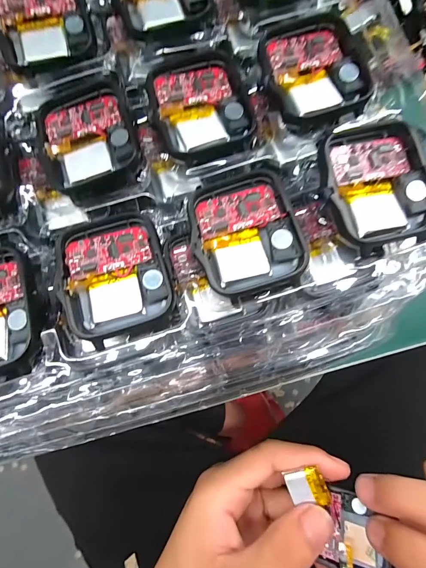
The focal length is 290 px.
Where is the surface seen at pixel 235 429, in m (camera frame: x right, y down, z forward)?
(0.046, 0.290, 0.575)

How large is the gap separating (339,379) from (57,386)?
44.8 centimetres

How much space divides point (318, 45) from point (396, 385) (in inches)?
18.24

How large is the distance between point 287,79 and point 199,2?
0.05 metres

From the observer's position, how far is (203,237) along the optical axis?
0.353 ft

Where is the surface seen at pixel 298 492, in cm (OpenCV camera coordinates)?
(4.8, 11.7, 16.2)

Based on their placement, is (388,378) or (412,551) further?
(388,378)

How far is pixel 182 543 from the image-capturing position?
16.4 cm

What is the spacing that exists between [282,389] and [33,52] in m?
0.92

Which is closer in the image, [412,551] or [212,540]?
[412,551]

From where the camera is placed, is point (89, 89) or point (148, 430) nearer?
point (89, 89)

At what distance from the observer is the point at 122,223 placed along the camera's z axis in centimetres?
11.2

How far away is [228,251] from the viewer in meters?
0.11

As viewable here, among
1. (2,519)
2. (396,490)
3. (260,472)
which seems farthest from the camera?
(2,519)

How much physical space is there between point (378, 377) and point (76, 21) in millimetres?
515

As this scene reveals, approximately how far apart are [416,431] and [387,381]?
0.245ft

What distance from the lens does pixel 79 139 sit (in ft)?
0.38

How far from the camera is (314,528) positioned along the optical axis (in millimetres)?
149

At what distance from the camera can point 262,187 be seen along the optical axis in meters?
0.11

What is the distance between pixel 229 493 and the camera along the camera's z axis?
167 millimetres

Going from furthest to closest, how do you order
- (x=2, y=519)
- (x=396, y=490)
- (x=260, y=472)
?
(x=2, y=519)
(x=260, y=472)
(x=396, y=490)

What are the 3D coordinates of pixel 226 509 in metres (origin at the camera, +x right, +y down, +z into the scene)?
(0.008, 0.128, 0.164)

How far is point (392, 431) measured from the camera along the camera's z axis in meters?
0.43
